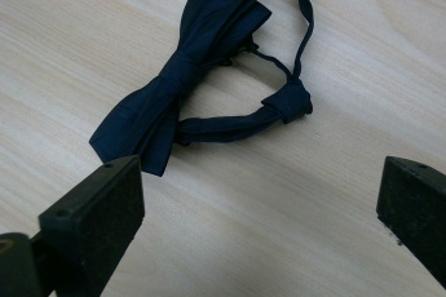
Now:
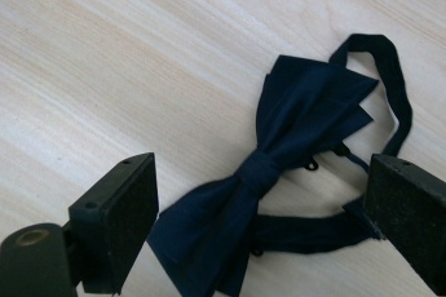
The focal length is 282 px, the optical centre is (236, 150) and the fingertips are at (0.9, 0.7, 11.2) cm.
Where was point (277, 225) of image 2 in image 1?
[204, 122]
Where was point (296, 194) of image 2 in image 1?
[225, 101]
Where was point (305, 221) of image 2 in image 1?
[229, 118]
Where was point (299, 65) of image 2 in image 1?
out of view
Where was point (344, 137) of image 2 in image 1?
[251, 33]
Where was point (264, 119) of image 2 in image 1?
[185, 24]
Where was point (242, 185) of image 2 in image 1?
[165, 81]
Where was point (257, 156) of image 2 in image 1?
[176, 56]
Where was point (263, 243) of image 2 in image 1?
[186, 133]
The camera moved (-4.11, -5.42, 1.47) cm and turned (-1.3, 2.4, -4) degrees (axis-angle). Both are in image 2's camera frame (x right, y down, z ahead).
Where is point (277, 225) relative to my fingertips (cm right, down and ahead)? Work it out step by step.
In image 1: (204, 122)
Lens distortion: small
With the camera's turn undone = (204, 122) rotated by (1.3, -2.4, 4) degrees = (194, 113)
Shift in y = 113 - 225 = -112 px
Pixels from centre = 113 - 150 = -37 px
Depth = (focal length * move down - pixels from centre * move ahead) / shift = (282 * (-5.42) - (-37) * 1.47) / (-112) = (-1528.44 - (-54.39)) / (-112) = -1474.05 / (-112) = 13.2 cm
Right of the camera = (x - centre x) * depth / focal length = (277 - 236) * 13.2 / 282 = 1.9 cm
Down from the camera = (y - centre y) * depth / focal length = (225 - 150) * 13.2 / 282 = 3.5 cm
Offset = (right, down, depth) - fingertips = (1.9, 3.5, 13.2) - (0.9, 0.7, 11.2) = (1.0, 2.8, 2.0) cm
Between the fingers? no
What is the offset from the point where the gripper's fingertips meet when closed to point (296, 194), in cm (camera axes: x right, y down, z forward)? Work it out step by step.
In image 1: (225, 101)
Lens distortion: small
With the camera's turn undone = (225, 101) rotated by (1.3, -2.4, 4) degrees = (217, 93)
Shift in y = 93 - 194 = -101 px
Pixels from centre = 93 - 150 = -57 px
Depth = (focal length * move down - pixels from centre * move ahead) / shift = (282 * (-5.42) - (-57) * 1.47) / (-101) = (-1528.44 - (-83.79)) / (-101) = -1444.65 / (-101) = 14.3 cm
Right of the camera = (x - centre x) * depth / focal length = (296 - 236) * 14.3 / 282 = 3.0 cm
Down from the camera = (y - centre y) * depth / focal length = (194 - 150) * 14.3 / 282 = 2.2 cm
Offset = (right, down, depth) - fingertips = (3.0, 2.2, 14.3) - (0.9, 0.7, 11.2) = (2.1, 1.5, 3.1) cm
Between the fingers? no
